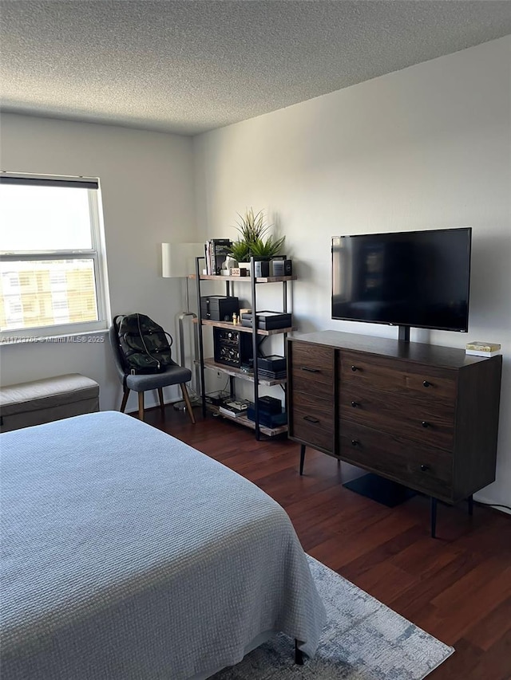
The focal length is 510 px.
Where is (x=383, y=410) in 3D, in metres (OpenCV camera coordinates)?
(0.69, 0.38, 2.73)

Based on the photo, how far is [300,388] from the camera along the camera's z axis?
323cm

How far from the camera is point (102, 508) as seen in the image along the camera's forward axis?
5.49 ft

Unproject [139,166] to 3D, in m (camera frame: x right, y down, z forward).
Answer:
(-1.00, -1.50, 4.36)

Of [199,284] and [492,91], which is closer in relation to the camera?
[492,91]

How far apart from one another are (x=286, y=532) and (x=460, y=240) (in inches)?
67.9

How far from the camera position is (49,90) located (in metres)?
3.13

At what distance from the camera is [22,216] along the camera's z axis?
3904mm

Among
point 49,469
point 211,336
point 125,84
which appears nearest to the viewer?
point 49,469

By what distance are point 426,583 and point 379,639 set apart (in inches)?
17.1

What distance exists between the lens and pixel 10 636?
117 cm

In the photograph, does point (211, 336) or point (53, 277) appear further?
point (211, 336)

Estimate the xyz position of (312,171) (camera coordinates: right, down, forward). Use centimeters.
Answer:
(41, -120, 361)

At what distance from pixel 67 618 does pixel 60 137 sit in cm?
365

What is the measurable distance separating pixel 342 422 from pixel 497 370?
0.89m

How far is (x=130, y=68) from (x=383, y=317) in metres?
1.98

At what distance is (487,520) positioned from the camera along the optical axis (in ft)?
8.84

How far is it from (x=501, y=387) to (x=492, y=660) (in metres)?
1.33

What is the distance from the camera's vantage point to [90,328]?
14.3 feet

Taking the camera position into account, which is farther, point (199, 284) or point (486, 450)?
point (199, 284)

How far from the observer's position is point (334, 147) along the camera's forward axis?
343cm

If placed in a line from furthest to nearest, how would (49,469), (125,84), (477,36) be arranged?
(125,84) → (477,36) → (49,469)

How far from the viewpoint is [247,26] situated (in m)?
2.27
